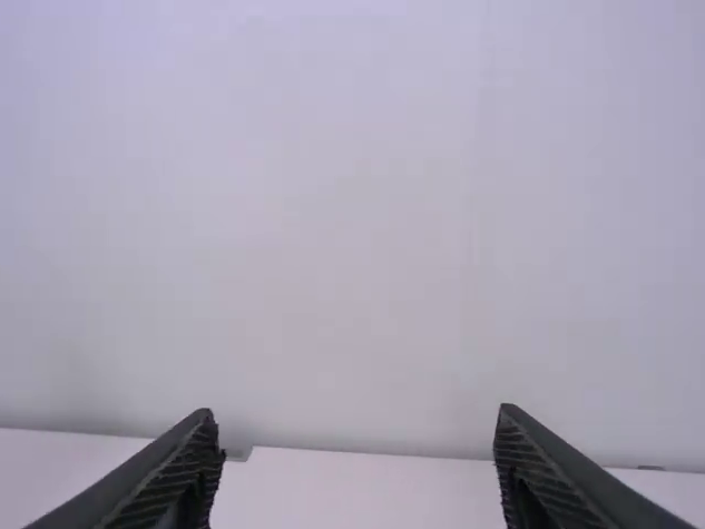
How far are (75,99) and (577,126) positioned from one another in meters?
0.571

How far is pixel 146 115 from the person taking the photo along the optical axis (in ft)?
1.673

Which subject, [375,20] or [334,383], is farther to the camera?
[334,383]

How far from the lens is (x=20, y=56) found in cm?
50.5

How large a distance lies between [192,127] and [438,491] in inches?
20.94

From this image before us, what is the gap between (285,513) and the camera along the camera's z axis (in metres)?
0.510

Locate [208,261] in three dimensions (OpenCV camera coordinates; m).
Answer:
(-0.184, -0.004, 0.560)

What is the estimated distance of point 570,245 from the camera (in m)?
0.503

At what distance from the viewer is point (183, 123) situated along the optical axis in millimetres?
508

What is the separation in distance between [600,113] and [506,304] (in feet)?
0.769

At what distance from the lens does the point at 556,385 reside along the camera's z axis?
0.561 metres

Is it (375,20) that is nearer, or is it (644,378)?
(375,20)

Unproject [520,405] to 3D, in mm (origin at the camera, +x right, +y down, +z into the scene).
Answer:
(224, 189, 576)

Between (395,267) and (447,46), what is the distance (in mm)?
249

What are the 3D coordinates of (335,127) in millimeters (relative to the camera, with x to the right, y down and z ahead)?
(-19, -153, 490)

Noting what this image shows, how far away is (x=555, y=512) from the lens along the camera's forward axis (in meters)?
0.067

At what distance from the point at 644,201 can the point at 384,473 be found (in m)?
0.453

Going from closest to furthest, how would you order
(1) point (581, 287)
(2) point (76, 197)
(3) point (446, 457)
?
(1) point (581, 287) < (2) point (76, 197) < (3) point (446, 457)

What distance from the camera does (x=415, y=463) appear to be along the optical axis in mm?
581

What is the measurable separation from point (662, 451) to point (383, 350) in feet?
1.307

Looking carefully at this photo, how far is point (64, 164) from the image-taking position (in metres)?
0.541

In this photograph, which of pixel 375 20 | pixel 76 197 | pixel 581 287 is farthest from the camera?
pixel 76 197

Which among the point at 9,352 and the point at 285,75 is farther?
the point at 9,352
